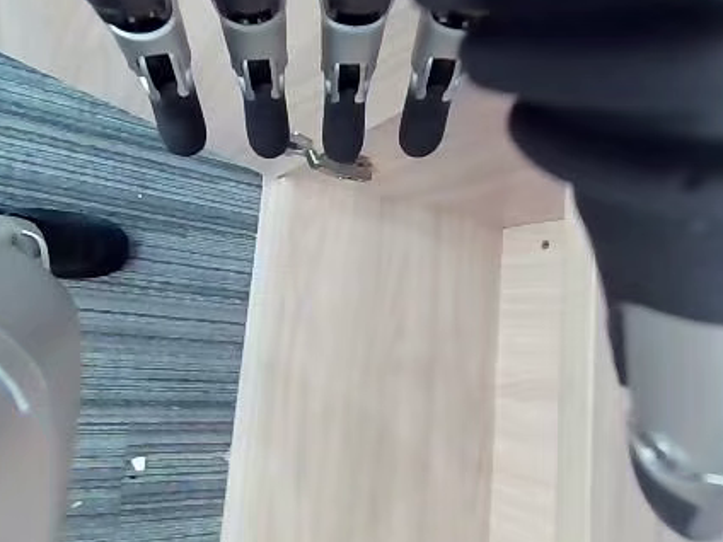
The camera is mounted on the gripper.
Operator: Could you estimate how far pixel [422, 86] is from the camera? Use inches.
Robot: 5.5 inches
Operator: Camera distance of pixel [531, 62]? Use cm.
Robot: 4.8 centimeters
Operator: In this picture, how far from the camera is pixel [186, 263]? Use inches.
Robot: 23.8 inches
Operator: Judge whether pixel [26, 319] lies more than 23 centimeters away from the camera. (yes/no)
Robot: no
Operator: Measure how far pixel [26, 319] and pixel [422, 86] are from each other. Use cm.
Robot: 13.7 centimeters
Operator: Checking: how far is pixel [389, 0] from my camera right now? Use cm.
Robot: 12.1 centimeters
